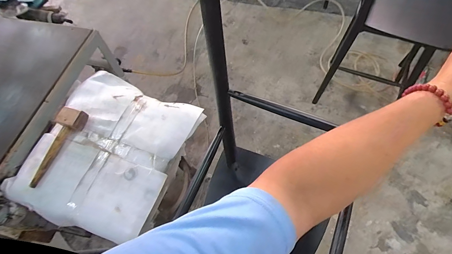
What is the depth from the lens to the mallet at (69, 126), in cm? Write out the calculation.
Edges: (82, 111), (29, 186)
Physical span parallel to the image plane ≈ 27.0 cm
Span in the image = √((82 − 29)² + (186 − 111)²) = 92 px
Focal length ≈ 260 px
Depth = focal length × physical span ÷ span in the image = 260 × 27.0 ÷ 92 = 76.3 cm
